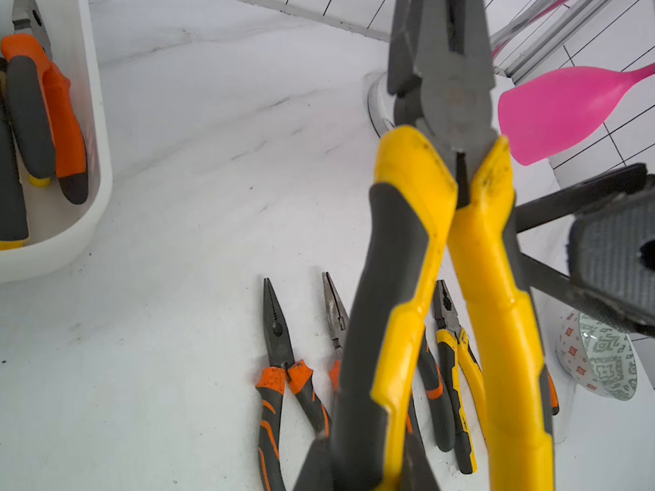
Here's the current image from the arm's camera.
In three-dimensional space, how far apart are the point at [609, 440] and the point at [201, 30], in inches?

27.1 inches or so.

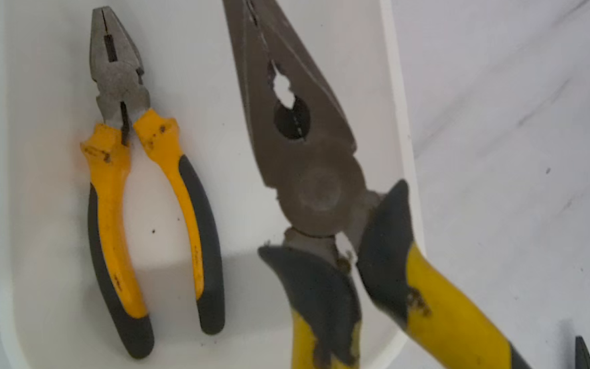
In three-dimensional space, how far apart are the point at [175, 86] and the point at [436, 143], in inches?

5.9 inches or so.

